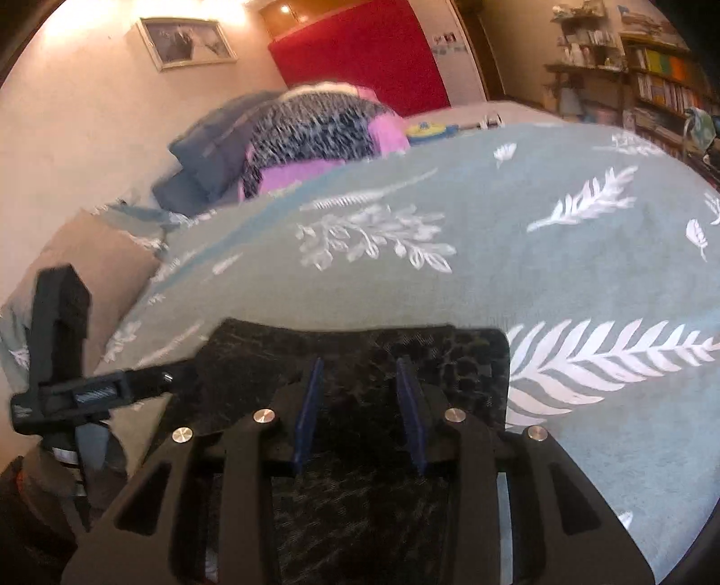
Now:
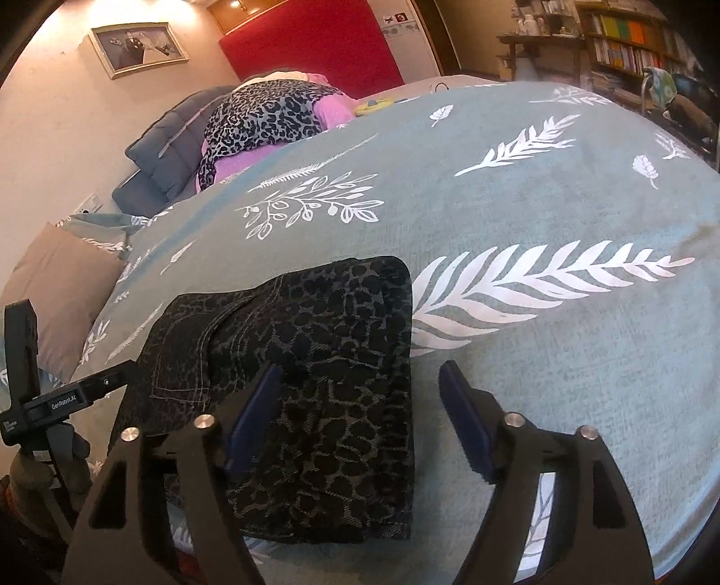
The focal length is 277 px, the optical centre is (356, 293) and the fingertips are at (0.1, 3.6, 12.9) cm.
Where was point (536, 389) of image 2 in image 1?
[596, 470]
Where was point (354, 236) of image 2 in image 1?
[426, 285]
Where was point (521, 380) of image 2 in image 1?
[586, 461]
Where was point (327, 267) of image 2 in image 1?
[423, 330]
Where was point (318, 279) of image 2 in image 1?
[411, 343]
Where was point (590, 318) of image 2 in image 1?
[645, 403]
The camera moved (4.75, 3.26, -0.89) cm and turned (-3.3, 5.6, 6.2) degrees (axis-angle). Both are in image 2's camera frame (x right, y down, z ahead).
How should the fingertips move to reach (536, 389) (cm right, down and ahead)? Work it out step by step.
Same point in image 1: (596, 470)
Lens distortion: too large to triangulate
Depth by eye ≈ 12.1 cm
Right of the camera ≈ 9.8 cm
Down from the camera ≈ 5.2 cm
Offset = (right, down, depth) - fingertips = (9.8, 5.2, 12.1) - (0.1, 3.6, 12.9) = (9.7, 1.6, -0.8) cm
Between the fingers? no
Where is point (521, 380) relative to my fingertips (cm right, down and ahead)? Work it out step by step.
Same point in image 1: (586, 461)
Lens distortion: too large to triangulate
Depth by eye ≈ 12.9 cm
Right of the camera ≈ 9.2 cm
Down from the camera ≈ 4.8 cm
Offset = (right, down, depth) - fingertips = (9.2, 4.8, 12.9) - (0.1, 3.6, 12.9) = (9.1, 1.2, 0.0) cm
Between the fingers? no
